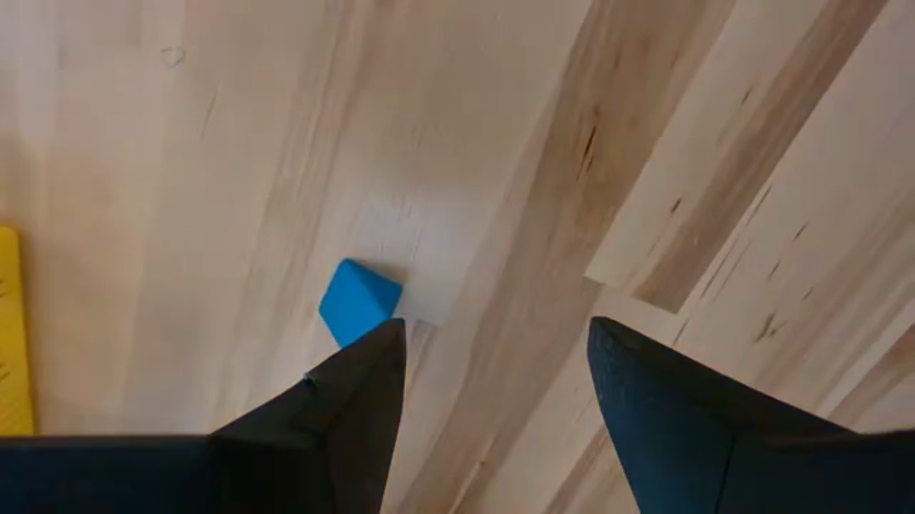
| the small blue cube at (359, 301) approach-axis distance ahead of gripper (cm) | 7 |
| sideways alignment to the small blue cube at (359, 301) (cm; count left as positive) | 5 |
